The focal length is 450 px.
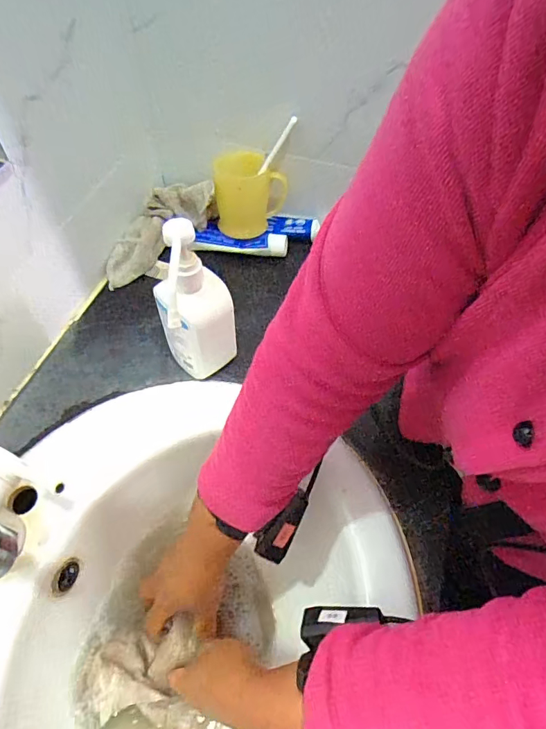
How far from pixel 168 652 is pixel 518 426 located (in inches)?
17.26

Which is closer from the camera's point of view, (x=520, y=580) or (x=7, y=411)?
(x=520, y=580)

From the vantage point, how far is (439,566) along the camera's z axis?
438 mm

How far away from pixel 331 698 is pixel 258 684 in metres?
0.08

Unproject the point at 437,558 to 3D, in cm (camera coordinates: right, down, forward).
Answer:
(16.4, 19.3, 44.3)

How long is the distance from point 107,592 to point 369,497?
314mm

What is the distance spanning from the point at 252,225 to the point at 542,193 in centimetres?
54.3

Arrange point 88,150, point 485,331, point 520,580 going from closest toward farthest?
point 485,331 → point 520,580 → point 88,150

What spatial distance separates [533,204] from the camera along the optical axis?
181 millimetres

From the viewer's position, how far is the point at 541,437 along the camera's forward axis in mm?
225

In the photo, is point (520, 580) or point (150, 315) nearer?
point (520, 580)

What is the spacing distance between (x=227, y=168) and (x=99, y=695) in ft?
2.06

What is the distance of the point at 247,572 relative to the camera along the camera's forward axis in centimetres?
52.4

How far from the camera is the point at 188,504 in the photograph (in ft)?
1.84

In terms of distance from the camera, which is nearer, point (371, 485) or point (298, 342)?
point (298, 342)

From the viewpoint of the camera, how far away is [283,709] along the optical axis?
324 mm

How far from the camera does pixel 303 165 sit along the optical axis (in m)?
0.63

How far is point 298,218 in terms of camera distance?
70.3 centimetres

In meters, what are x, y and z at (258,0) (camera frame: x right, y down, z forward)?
(-0.015, -0.371, 0.459)

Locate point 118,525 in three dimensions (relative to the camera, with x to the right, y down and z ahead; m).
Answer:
(-0.175, 0.182, 0.508)

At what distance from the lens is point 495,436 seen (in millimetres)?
255

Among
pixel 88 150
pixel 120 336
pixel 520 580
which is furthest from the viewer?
pixel 88 150

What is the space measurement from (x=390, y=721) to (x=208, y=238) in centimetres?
60.9
